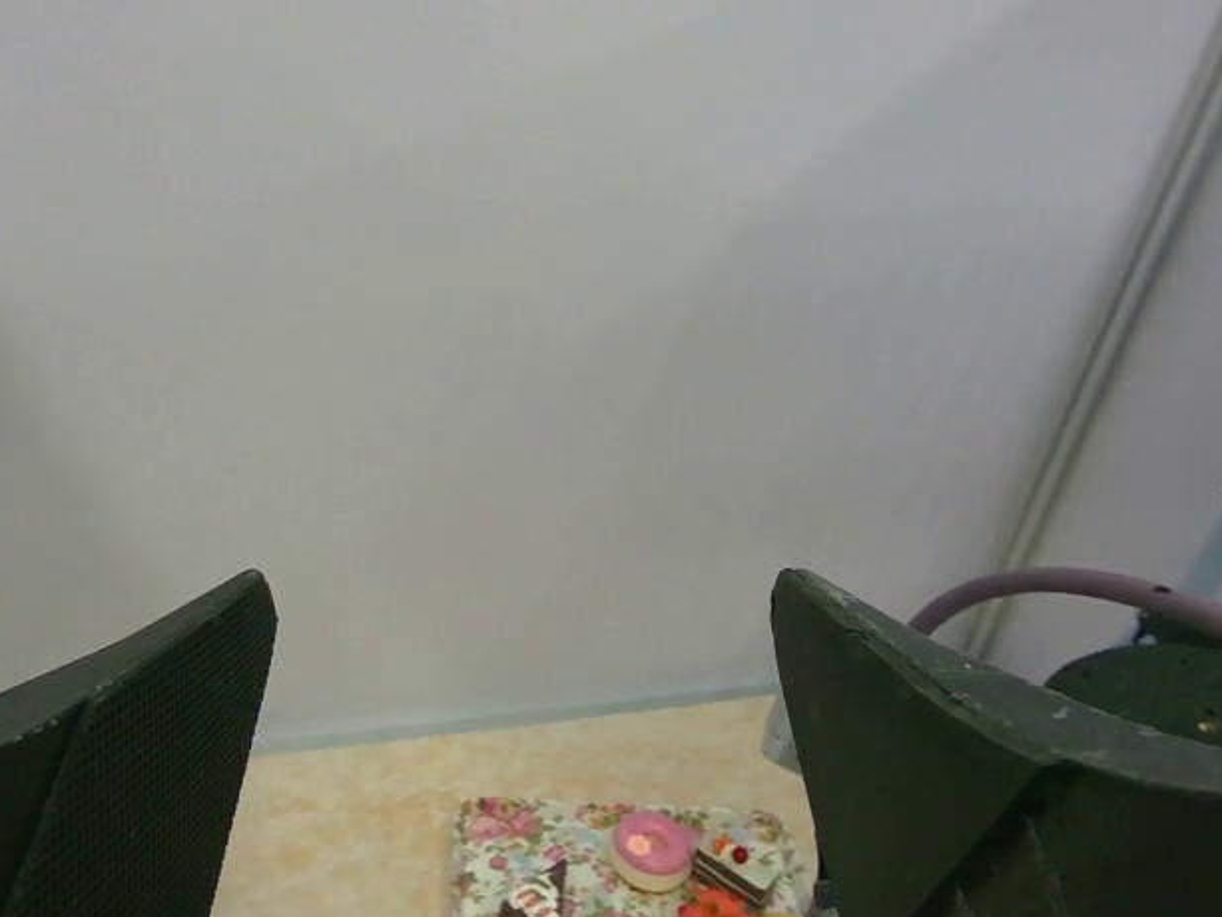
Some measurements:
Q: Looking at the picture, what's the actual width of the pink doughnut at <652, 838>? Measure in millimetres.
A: 66 mm, roughly.
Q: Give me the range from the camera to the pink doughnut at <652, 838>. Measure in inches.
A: It's 28 in away.
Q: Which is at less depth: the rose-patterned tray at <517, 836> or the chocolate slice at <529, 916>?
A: It looks like the chocolate slice is nearer.
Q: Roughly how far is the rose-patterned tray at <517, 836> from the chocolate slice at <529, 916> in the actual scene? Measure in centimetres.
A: About 10 cm, straight-line.
